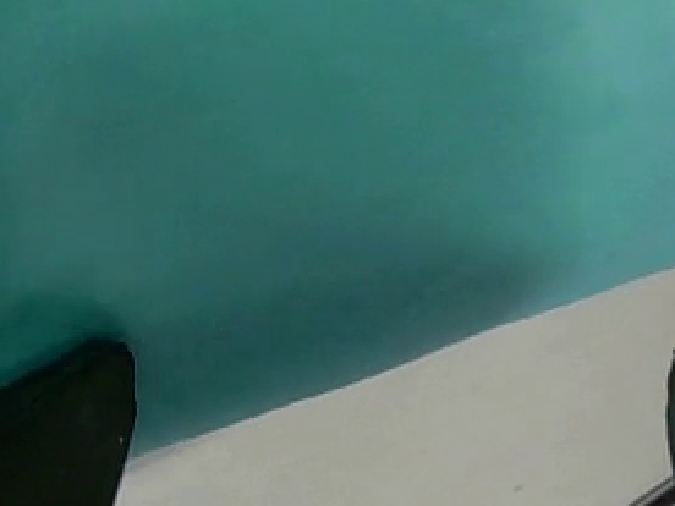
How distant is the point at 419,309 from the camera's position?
17.7cm

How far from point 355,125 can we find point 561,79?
3.9 centimetres

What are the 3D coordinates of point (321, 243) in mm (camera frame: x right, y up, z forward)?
(-2, 2, 153)

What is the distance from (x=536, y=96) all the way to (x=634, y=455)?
0.231 m

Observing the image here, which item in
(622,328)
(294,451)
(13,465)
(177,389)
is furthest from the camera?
(622,328)

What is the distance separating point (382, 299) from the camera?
0.170 m

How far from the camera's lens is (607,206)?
184 millimetres

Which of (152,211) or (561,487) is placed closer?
(152,211)

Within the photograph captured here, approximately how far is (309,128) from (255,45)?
0.016m

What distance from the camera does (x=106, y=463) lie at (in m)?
0.144

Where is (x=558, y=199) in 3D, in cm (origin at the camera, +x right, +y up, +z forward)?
(4.1, 1.0, 17.5)

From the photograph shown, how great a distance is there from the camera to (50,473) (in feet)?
0.407

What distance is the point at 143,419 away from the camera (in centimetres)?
16.3

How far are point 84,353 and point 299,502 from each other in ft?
0.369

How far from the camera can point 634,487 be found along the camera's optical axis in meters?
0.370

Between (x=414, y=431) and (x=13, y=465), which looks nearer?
(x=13, y=465)

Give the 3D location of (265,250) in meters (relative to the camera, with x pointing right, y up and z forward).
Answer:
(-0.011, 0.000, 0.149)

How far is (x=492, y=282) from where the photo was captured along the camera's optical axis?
0.182 m

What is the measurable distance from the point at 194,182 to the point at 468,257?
0.192 ft

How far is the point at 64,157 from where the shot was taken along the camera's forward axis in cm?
12.4

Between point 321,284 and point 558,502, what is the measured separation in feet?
0.686

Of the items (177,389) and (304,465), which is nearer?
(177,389)

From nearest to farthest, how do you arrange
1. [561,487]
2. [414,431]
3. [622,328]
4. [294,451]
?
[294,451]
[414,431]
[622,328]
[561,487]
